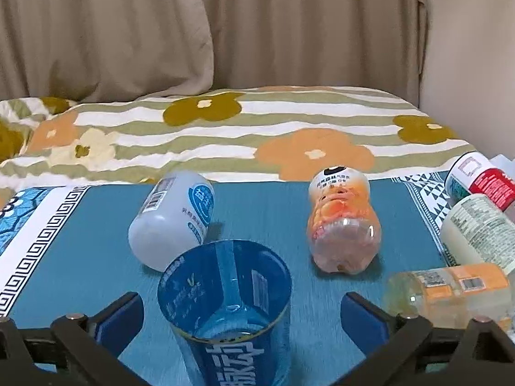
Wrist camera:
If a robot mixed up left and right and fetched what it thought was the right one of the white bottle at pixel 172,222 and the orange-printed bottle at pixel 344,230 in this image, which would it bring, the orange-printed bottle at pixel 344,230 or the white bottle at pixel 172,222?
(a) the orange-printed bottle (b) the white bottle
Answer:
b
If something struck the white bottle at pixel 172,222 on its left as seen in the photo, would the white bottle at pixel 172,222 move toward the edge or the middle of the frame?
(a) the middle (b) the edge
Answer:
a
